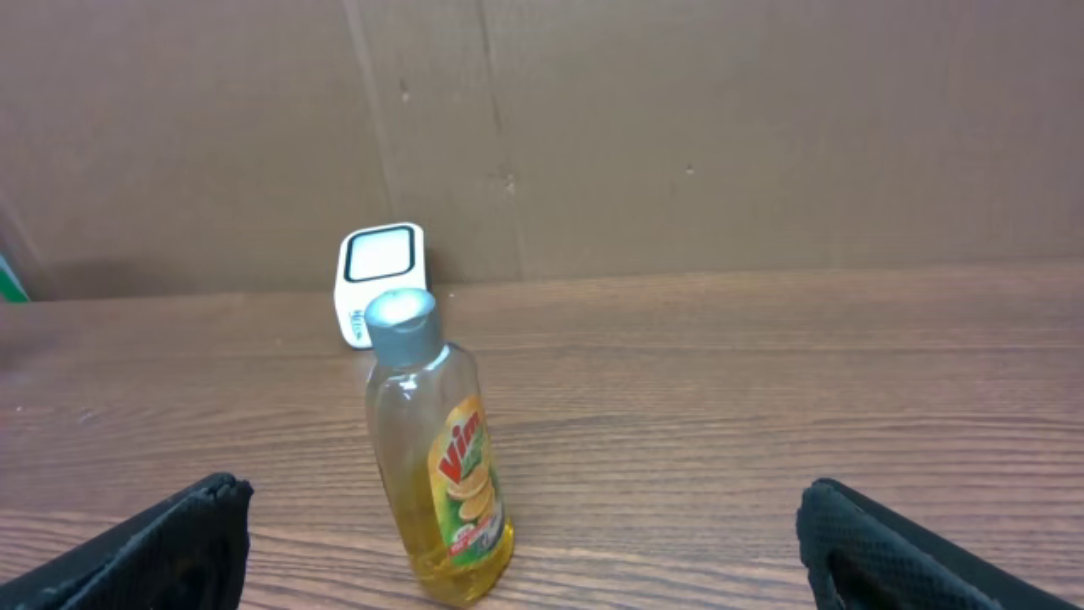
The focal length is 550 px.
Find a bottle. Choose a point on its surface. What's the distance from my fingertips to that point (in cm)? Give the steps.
Where the fingertips would meet: at (536, 504), depth ≈ 9.5 cm
Bottle: at (424, 399), depth ≈ 24.0 cm
Forward = object depth − fingertip depth = 24.0 − 9.5 = 14.5 cm
Right of the fingertips ≈ -4.9 cm
Down from the fingertips ≈ 0.7 cm
Total distance = √(forward² + right² + down²) = √(14.5² + (-4.9)² + 0.7²) = 15.3 cm
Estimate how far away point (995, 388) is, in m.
0.376
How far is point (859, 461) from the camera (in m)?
0.334
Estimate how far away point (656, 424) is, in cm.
39.0
